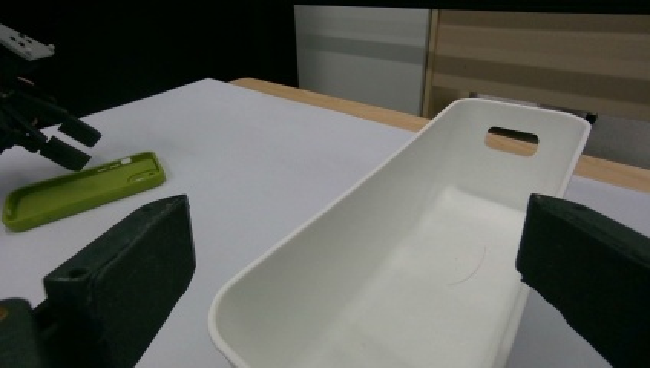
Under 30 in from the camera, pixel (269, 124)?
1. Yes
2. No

1

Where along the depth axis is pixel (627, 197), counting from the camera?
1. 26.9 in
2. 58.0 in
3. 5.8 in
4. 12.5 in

4

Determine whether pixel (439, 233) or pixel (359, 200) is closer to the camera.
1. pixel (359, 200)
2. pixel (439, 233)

1

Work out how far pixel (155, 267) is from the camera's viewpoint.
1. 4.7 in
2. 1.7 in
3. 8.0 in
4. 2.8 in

4

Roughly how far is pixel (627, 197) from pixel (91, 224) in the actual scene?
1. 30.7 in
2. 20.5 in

2

